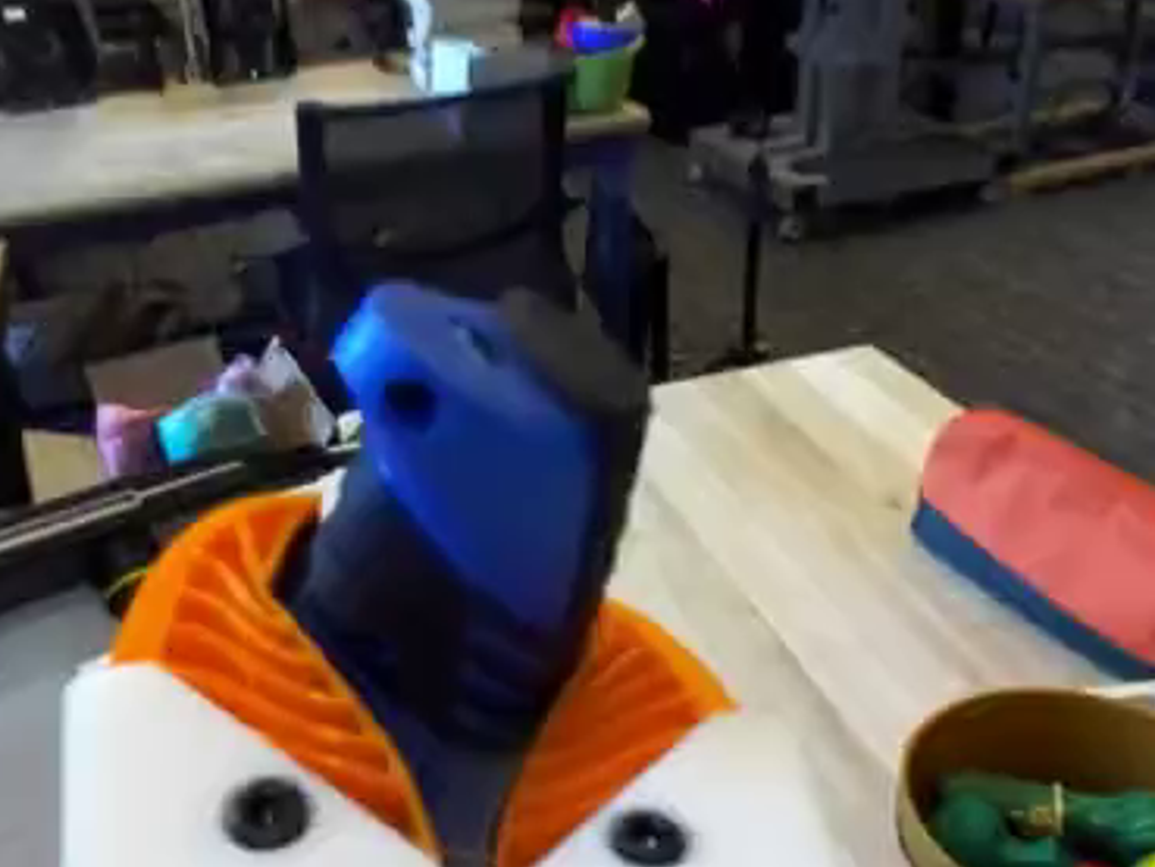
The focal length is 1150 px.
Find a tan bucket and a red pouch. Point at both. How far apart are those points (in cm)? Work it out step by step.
Tan bucket: pixel (1090, 865), depth ≈ 46.5 cm
Red pouch: pixel (1090, 552), depth ≈ 65.1 cm
Difference in the image plane ≈ 15.9 cm
Depth difference = 65.1 - 46.5 = 18.6 cm
Total distance = √(difference in the image plane² + depth difference²) = √(15.9² + 18.6²) = 24.5 cm
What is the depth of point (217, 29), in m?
3.041
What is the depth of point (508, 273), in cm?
221.4
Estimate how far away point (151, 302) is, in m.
3.172
